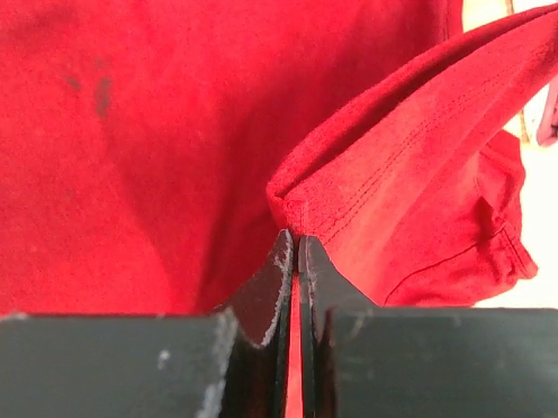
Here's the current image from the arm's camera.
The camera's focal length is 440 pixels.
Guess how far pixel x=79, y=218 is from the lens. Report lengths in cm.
Looking through the camera, pixel x=79, y=218 is about 21.1 cm away.
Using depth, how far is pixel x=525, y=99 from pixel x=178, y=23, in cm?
The straight-line distance between pixel x=525, y=99 and pixel x=178, y=23 is 18.0 cm.
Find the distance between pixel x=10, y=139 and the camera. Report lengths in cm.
Pixel x=10, y=139 sits 19.6 cm from the camera.
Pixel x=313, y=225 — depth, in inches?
Measured from the camera, pixel x=313, y=225 is 6.1 in away.
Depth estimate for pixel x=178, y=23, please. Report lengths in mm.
Seen from the camera, pixel x=178, y=23 lies at a depth of 216 mm.
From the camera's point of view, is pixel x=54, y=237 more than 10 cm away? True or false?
True.
